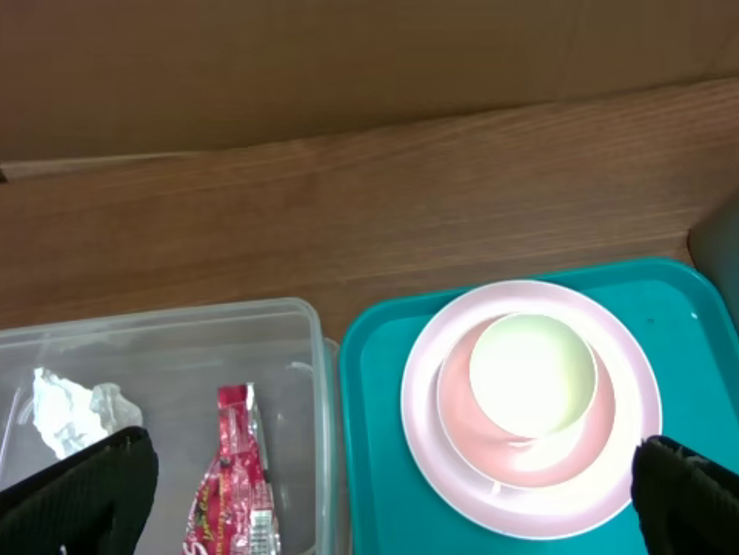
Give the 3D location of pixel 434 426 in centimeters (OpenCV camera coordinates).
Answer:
(4.9, 11.0, 36.6)

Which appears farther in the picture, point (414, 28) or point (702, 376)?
point (414, 28)

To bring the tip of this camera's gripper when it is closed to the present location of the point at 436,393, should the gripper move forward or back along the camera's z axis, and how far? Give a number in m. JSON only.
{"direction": "forward", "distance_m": 0.278}

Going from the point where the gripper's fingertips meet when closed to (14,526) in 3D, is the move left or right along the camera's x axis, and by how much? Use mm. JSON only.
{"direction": "left", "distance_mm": 48}

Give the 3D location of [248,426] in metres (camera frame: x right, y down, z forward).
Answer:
(-0.089, 0.110, 0.375)

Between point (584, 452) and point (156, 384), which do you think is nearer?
point (584, 452)

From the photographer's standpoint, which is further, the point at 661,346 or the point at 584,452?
the point at 661,346

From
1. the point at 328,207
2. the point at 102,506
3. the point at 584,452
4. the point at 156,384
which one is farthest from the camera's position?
the point at 328,207

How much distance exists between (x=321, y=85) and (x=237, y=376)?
0.27 meters

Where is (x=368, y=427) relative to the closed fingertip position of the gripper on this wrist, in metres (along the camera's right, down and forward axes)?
(-0.005, 0.083, 0.296)

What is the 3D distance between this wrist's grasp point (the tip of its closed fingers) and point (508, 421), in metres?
0.21

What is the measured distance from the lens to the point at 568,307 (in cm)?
38.0

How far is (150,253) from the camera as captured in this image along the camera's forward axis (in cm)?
50.1

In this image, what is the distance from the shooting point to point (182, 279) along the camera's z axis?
48.2 cm

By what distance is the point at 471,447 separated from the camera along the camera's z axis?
1.121 feet

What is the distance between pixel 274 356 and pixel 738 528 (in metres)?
0.38

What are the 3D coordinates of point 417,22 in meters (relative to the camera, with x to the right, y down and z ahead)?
(0.040, -0.206, 0.403)

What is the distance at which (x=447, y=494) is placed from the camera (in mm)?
346

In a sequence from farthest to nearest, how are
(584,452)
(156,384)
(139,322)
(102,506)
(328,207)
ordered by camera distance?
(328,207) > (156,384) > (139,322) > (584,452) > (102,506)

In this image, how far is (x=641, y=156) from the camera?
1.466ft

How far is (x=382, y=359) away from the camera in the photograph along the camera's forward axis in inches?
16.13

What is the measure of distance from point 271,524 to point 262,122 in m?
0.37

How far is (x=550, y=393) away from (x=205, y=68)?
0.40 meters

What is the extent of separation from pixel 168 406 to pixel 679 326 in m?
0.42

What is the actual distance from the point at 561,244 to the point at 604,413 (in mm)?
152

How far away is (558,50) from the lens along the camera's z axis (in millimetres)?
427

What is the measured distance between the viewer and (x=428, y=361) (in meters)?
0.38
